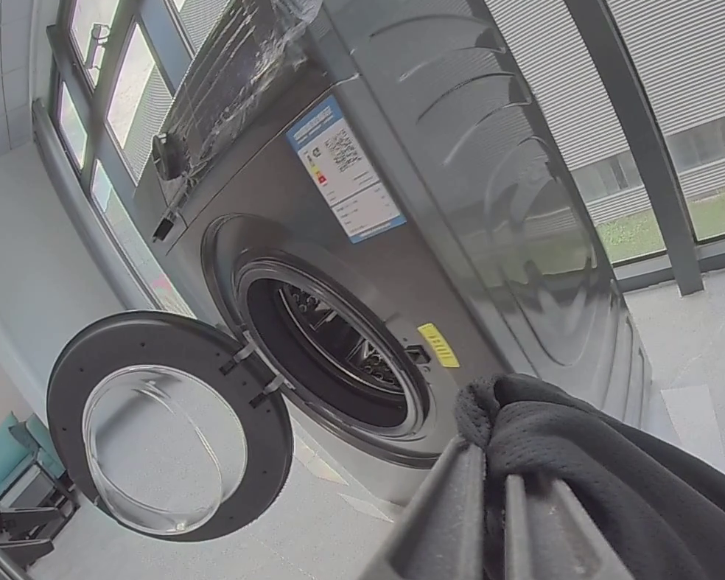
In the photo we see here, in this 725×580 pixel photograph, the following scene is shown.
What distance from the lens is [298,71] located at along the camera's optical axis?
10.19 inches

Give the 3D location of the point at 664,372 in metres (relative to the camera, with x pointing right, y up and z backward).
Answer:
(0.607, -0.198, -0.629)

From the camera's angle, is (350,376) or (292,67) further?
(350,376)

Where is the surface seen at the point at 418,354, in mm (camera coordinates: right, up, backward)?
(56, -68, -400)

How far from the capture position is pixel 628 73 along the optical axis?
0.549m

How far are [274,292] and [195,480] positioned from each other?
14.28 inches

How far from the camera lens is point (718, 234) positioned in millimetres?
717

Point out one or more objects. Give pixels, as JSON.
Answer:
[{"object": "dark garment", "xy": [674, 551]}]

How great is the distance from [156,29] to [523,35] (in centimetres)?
159.5

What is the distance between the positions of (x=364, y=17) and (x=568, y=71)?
2.354 feet

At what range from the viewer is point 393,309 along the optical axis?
37.2 centimetres

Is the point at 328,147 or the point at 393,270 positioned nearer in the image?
the point at 328,147

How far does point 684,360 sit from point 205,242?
2.980ft

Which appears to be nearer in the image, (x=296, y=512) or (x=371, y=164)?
(x=371, y=164)

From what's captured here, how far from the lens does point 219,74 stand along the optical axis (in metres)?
0.315

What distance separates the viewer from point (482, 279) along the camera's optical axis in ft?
1.040

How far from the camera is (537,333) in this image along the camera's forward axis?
357 millimetres

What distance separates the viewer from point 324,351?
28.26 inches
